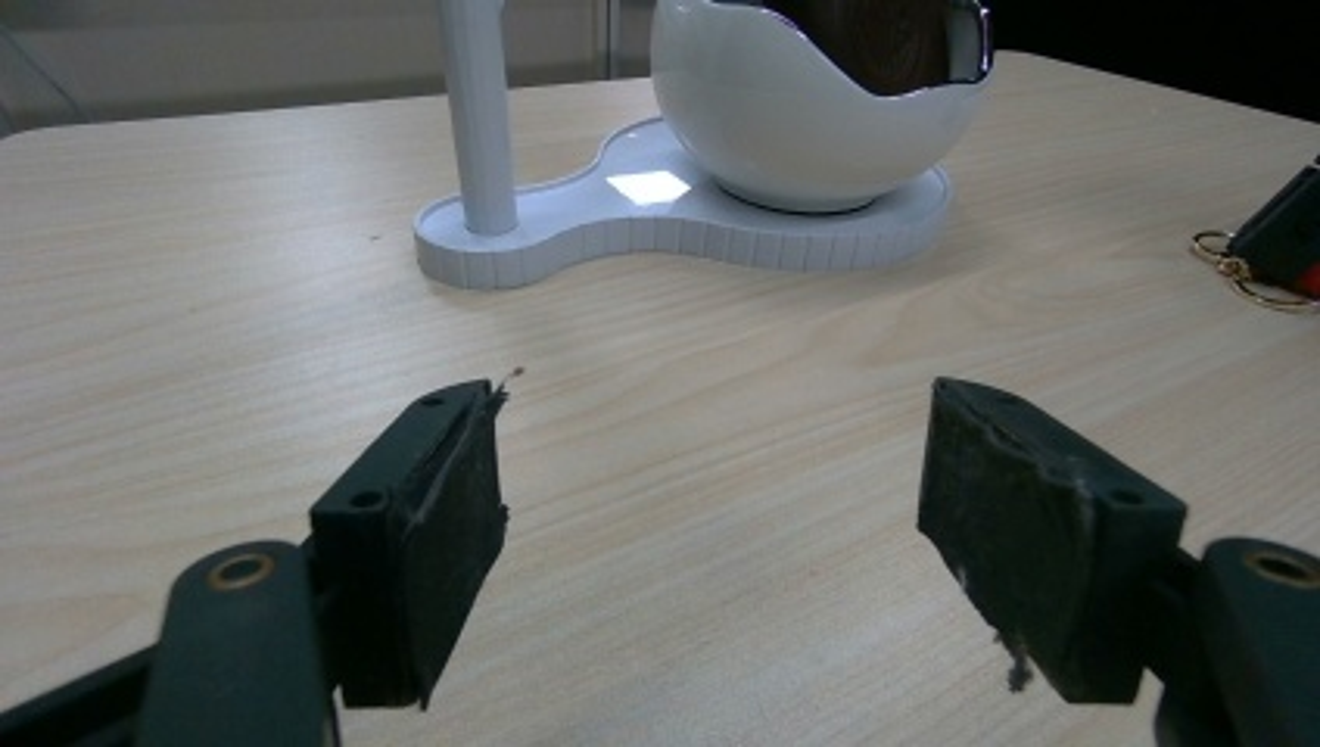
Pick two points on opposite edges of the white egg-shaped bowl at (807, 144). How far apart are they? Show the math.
True size ≈ 11.7 cm
Opposite edges: (661, 105), (975, 105)
Size in pixels = 975 - 661 = 314 px
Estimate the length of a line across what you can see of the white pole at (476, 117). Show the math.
True size ≈ 1.8 cm
Opposite edges: (453, 119), (505, 115)
Size in pixels = √((505 - 453)² + (119 - 115)²) = 52 px
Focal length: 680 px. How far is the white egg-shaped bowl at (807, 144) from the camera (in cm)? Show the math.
Depth = focal length × true size / size in pixels = 680 × 11.7 / 314 = 25.3 cm
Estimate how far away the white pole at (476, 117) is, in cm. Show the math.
Depth = focal length × true size / size in pixels = 680 × 1.8 / 52 = 23.5 cm
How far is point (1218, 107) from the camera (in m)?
0.515
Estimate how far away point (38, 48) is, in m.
1.146
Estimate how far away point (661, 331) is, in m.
0.235
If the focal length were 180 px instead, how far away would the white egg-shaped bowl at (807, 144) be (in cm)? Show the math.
Depth = focal length × true size / size in pixels = 180 × 11.7 / 314 = 6.7 cm
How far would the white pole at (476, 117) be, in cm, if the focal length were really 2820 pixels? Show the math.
Depth = focal length × true size / size in pixels = 2820 × 1.8 / 52 = 97.6 cm
